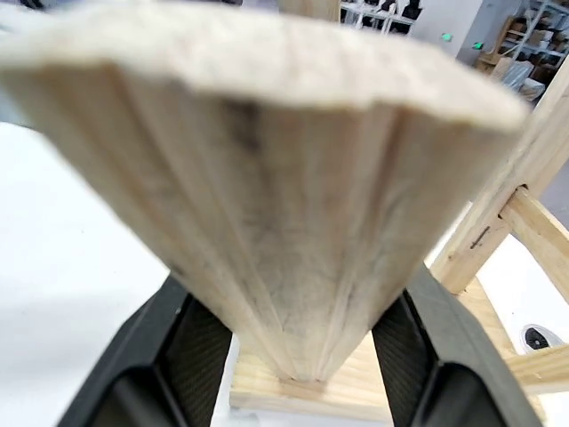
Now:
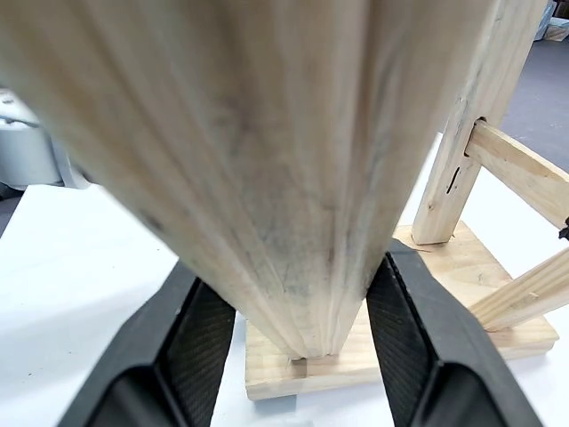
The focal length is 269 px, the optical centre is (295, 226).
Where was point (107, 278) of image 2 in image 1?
[80, 229]
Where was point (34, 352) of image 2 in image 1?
out of view
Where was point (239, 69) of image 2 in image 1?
moved
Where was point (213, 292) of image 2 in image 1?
on the gripper
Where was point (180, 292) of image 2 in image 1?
on the gripper
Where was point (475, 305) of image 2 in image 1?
hidden
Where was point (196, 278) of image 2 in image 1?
on the gripper
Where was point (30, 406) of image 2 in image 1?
out of view
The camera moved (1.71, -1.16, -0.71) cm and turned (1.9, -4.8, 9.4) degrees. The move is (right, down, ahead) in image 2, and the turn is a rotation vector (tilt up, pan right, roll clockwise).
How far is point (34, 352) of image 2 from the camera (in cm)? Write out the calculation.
In image 1: out of view, so can't triangulate
Estimated depth: about 23.5 cm
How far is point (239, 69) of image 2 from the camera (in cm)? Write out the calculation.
In image 1: it moved, so can't triangulate
Estimated depth: about 3.8 cm
